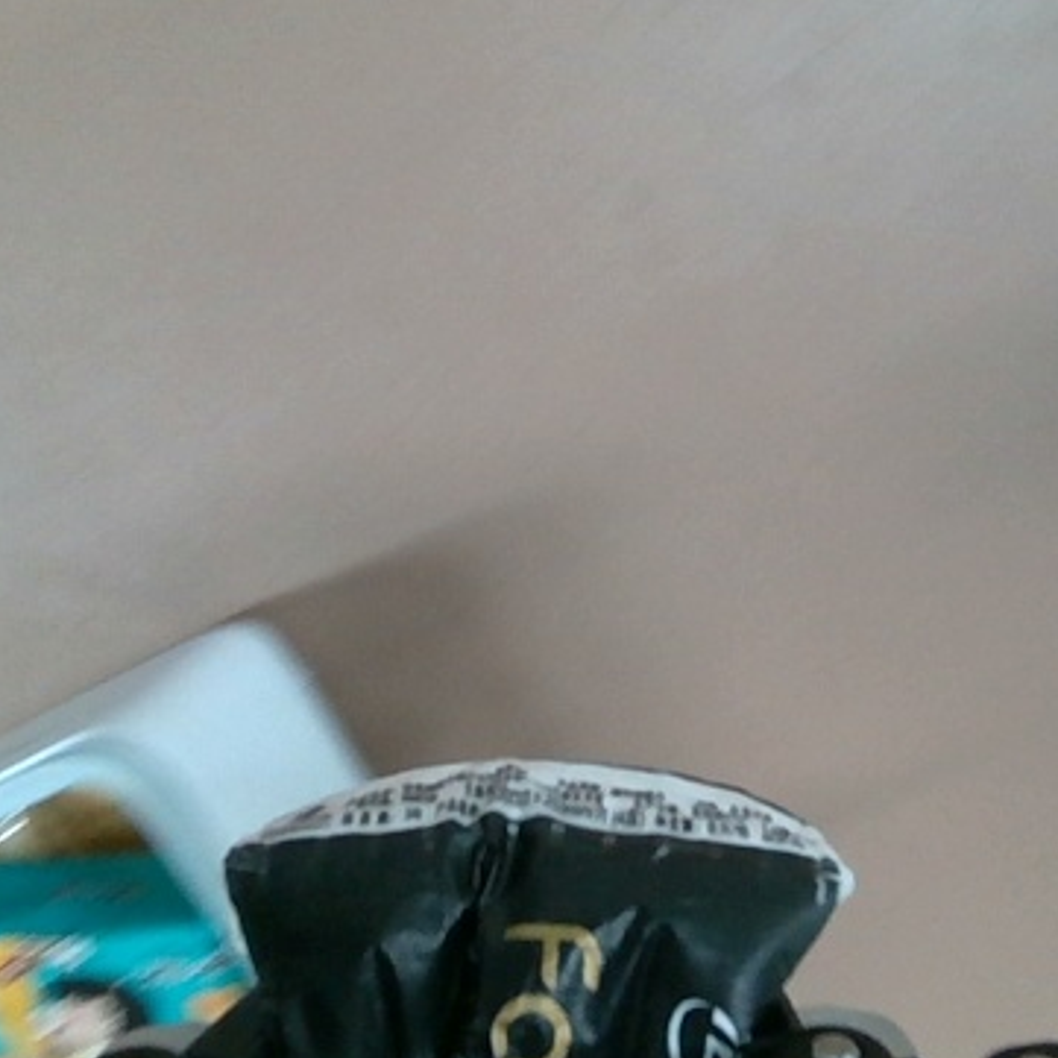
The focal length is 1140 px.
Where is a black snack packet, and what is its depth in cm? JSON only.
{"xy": [520, 962], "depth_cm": 11.1}
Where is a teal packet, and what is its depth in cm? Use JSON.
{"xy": [10, 968], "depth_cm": 30.1}
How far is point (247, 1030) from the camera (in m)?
0.11
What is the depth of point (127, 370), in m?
0.37
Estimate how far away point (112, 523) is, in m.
0.39
